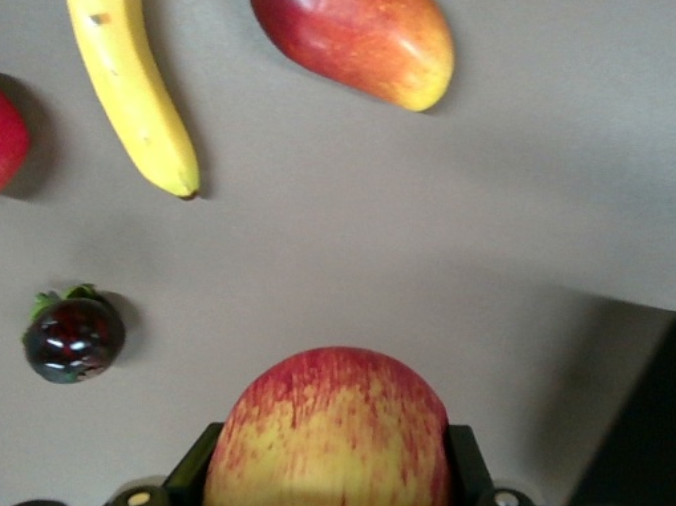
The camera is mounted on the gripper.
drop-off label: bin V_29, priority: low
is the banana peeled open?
no, the banana still has its yellow skin on.
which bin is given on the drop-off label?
the drop-off label says bin V_29.
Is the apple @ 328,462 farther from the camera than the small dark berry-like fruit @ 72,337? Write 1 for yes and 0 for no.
0
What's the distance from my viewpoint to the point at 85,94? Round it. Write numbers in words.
Thirty-four centimetres
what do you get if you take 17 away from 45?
45 minus 17 is 28.
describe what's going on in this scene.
several pieces of fruit are spread out on a plain grey surface, including a banana, a red and yellow mango-like fruit and a small dark one with green leaves on top. a red and yellow apple sits between the gripper's black fingers at the bottom, and part of a red fruit shows at the left edge. there's also a dark area in the lower right corner.
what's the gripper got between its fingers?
a red and yellow apple
